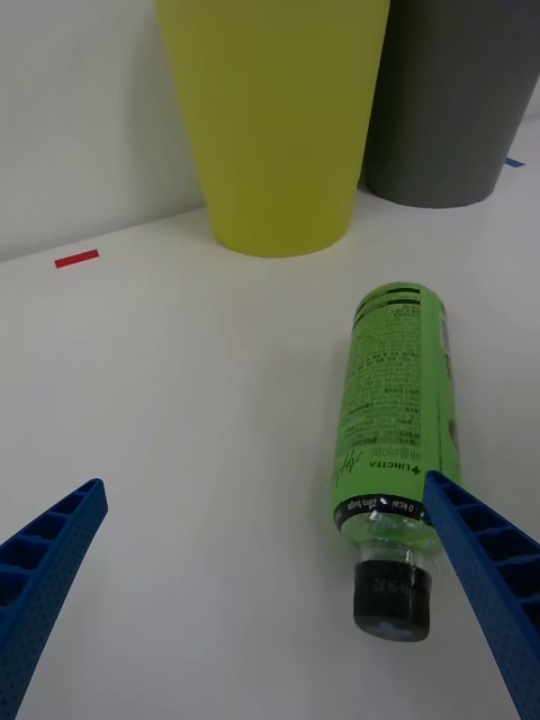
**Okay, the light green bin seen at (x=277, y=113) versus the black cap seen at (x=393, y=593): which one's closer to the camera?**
the black cap

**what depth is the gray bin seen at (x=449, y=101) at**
approximately 16.9 inches

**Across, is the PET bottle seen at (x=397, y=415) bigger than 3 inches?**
no

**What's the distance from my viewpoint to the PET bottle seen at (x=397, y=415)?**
approximately 8.5 inches

